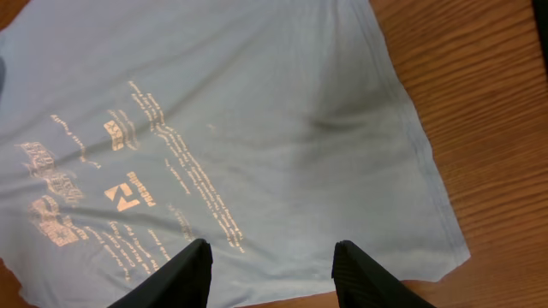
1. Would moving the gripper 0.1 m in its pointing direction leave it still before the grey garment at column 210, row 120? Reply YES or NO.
YES
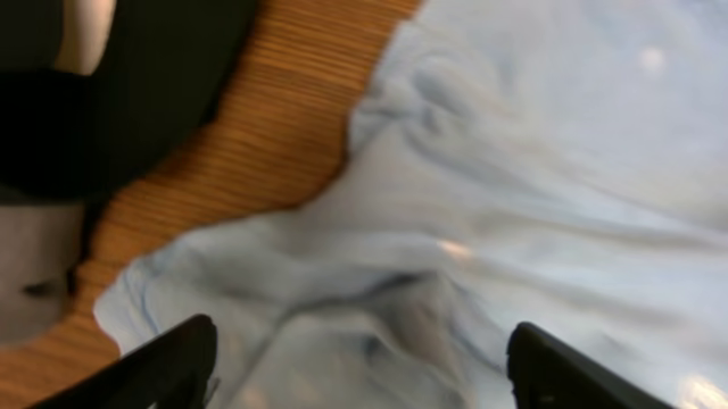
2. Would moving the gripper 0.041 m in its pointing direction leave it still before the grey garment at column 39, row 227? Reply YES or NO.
YES
